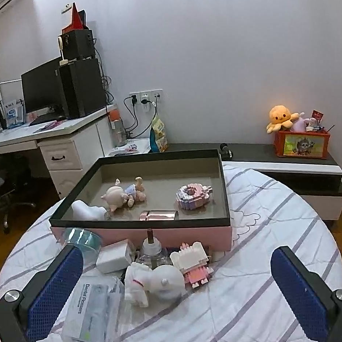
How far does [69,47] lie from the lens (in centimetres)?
115.2

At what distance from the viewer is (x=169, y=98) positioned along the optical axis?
1449 mm

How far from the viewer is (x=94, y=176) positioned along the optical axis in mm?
484

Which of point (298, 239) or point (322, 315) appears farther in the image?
point (298, 239)

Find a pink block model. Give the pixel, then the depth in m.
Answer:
[194, 195], 0.375 m

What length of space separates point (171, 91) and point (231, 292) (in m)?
1.369

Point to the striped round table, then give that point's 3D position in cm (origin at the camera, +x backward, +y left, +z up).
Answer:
(216,336), at (-18.3, -4.6, -17.0)

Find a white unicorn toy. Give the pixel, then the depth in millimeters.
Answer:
[152, 283], 216 millimeters

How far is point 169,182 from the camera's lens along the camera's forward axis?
18.91 inches

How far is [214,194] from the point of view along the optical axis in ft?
1.368

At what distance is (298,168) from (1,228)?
7.592ft

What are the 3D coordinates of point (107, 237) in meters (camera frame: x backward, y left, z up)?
(-0.307, 0.093, -0.095)

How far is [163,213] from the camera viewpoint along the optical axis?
1.031ft

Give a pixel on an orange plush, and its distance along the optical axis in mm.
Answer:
(283, 117), 1135 mm

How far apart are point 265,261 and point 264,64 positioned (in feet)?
4.197

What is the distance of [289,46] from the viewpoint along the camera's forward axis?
107.5 centimetres

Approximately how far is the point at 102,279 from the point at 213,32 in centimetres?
139.1

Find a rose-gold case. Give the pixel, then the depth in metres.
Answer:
(157, 216), 0.310 metres

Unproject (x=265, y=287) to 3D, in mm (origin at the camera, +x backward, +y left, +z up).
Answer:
(-225, -112, -138)

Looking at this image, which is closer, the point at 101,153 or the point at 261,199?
the point at 261,199

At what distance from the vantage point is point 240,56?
120.1 centimetres

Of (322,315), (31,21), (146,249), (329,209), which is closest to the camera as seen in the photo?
(322,315)

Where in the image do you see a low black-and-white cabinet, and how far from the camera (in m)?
(300, 168), 1.060 m
